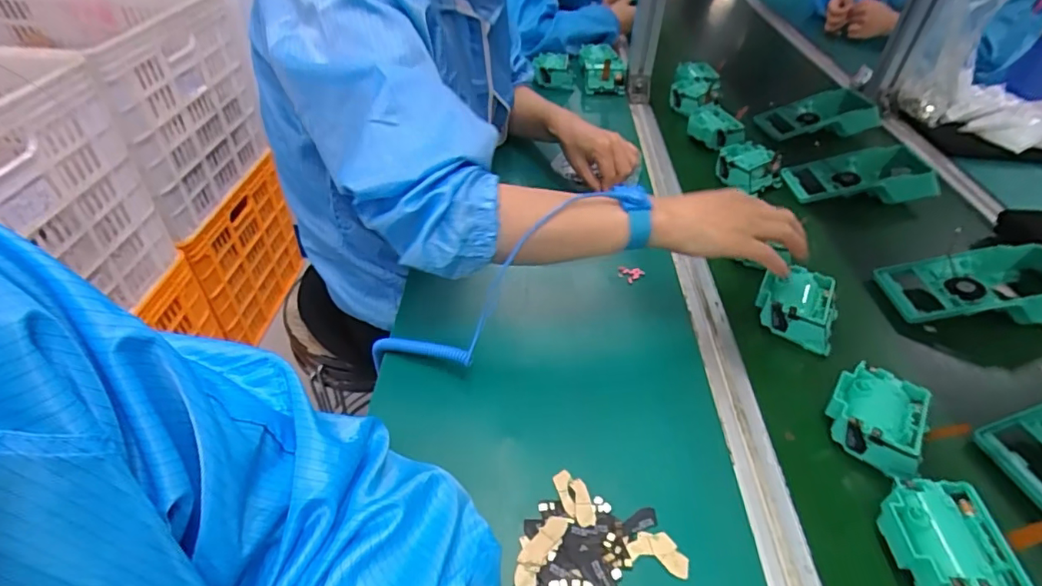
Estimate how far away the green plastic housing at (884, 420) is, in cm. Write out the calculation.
Endpoints: (824, 411), (922, 451)
True span ~ 8.8 cm
Span in pixels = sqrt((922 - 824)**2 + (451 - 411)**2) = 106 px
Focal length ~ 530 px
Distance = focal length * true span / span in pixels = 530 * 8.8 / 106 = 44.0 cm
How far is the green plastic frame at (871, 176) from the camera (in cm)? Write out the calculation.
Endpoints: (784, 184), (934, 170)
True span ~ 21.3 cm
Span in pixels = sqrt((934 - 784)**2 + (184 - 170)**2) = 151 px
Distance = focal length * true span / span in pixels = 530 * 21.3 / 151 = 74.8 cm
